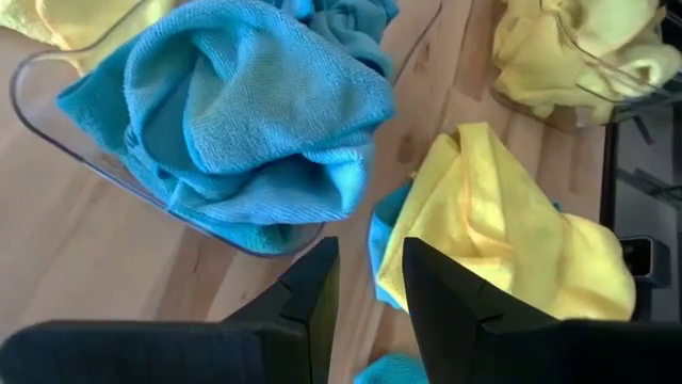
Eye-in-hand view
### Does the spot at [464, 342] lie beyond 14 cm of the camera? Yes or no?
no

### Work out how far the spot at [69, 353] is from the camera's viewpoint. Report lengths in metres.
It's roughly 0.036 m from the lens.

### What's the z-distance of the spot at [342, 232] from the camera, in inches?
Its depth is about 11.9 in.

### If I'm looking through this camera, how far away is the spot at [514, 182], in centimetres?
33.3 cm, roughly.

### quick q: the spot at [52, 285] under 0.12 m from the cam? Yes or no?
no

